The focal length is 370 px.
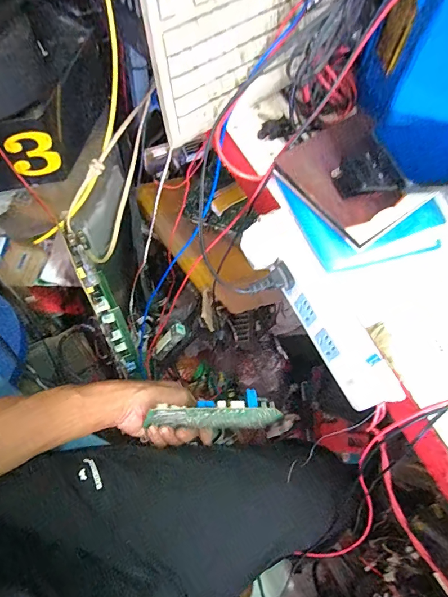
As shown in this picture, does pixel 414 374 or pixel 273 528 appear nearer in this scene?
pixel 414 374

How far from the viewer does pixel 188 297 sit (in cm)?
73.9

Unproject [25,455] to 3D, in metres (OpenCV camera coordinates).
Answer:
(-0.219, 0.174, 0.382)

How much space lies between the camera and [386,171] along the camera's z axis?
366mm

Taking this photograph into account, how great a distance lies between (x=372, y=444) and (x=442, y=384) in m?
0.09

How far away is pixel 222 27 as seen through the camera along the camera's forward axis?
0.39 m

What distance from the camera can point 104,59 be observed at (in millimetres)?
527

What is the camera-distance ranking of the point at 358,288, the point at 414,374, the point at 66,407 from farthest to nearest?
the point at 66,407
the point at 358,288
the point at 414,374

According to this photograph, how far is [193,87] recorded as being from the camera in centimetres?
41.1

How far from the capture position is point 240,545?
424 millimetres

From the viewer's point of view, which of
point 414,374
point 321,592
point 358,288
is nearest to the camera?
point 414,374

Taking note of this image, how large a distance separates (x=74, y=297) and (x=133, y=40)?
531mm

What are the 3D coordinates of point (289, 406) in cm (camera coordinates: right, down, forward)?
(15.1, 25.7, 84.4)

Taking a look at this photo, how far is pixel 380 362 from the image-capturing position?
33.9cm

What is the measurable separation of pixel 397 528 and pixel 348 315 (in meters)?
0.47

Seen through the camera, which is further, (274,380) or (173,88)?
(274,380)

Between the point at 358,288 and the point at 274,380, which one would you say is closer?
the point at 358,288

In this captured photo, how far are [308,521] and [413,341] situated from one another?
0.885 feet

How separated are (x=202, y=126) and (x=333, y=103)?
16.3 cm

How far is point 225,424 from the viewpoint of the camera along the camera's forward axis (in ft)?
1.64

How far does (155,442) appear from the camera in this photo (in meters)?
0.47

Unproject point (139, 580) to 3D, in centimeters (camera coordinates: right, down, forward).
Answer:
(-8.7, 29.2, 34.8)

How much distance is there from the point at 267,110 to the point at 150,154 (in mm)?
319
